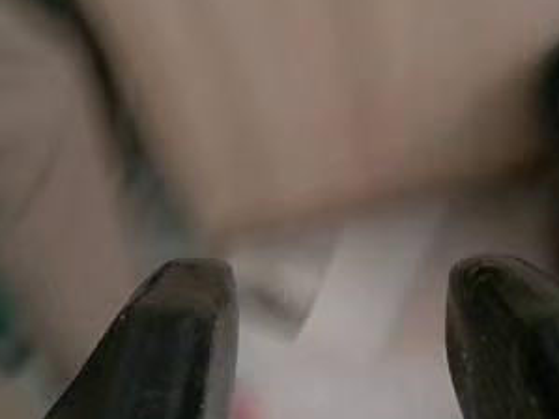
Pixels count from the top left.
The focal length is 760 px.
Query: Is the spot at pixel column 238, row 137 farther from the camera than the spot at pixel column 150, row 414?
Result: yes
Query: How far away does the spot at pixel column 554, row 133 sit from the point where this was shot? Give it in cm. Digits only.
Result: 69.5
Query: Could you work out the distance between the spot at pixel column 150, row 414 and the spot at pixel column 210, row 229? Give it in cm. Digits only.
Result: 86.4
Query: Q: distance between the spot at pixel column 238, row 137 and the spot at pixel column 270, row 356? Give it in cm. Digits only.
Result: 25.5
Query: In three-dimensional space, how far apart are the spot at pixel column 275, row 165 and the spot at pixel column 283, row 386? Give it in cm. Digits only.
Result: 25.0
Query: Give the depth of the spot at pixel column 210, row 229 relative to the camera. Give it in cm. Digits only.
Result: 92.4
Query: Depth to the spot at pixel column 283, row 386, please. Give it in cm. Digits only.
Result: 84.3
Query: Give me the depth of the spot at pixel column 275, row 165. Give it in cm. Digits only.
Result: 86.0
